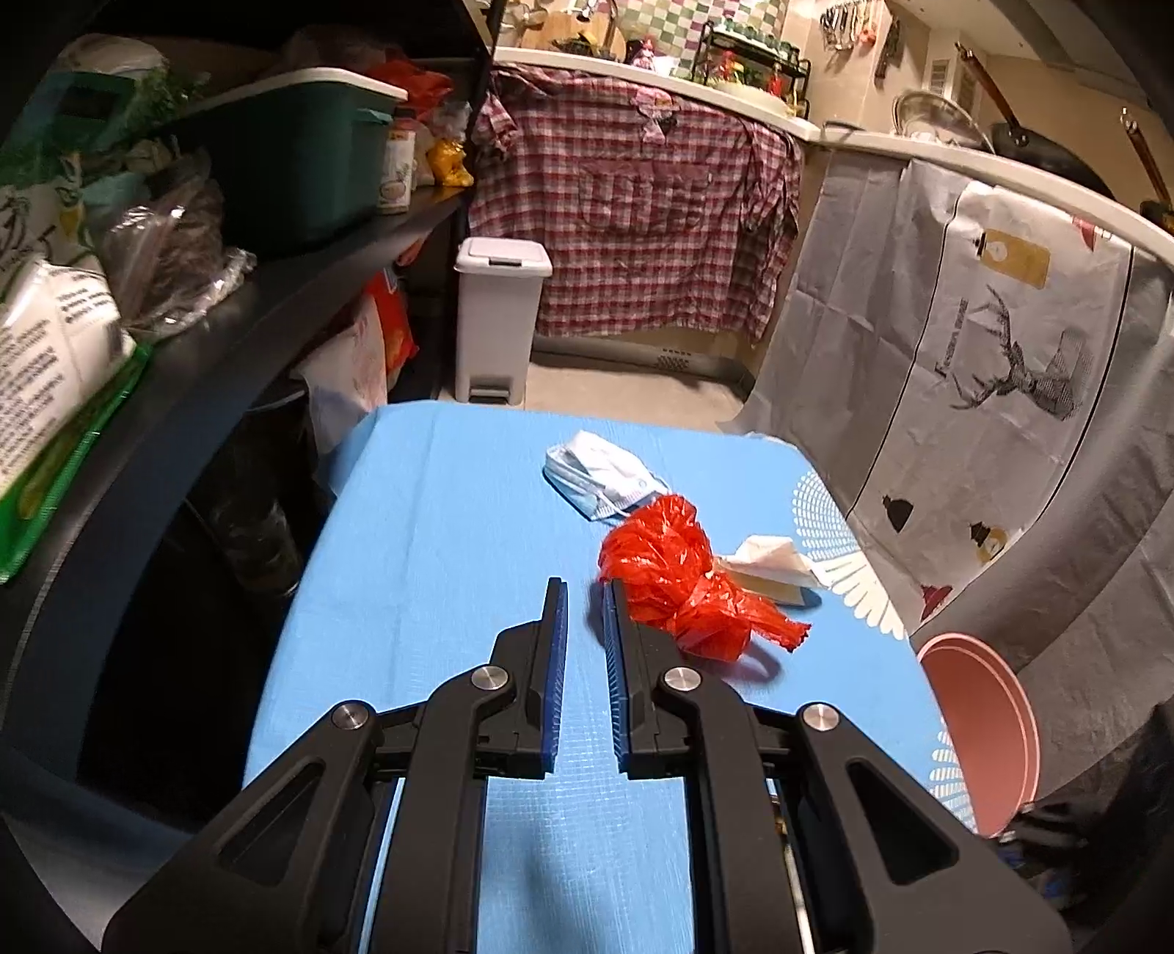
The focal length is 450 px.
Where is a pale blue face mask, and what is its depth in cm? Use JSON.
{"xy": [599, 474], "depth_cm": 35.2}
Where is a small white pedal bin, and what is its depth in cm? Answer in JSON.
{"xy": [501, 316], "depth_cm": 87.6}
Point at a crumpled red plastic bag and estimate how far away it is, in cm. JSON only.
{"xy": [687, 577], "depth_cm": 25.3}
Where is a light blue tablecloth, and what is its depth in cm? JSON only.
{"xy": [456, 529], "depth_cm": 31.3}
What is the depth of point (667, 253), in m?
1.010
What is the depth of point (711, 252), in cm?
100.9
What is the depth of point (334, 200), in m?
0.301
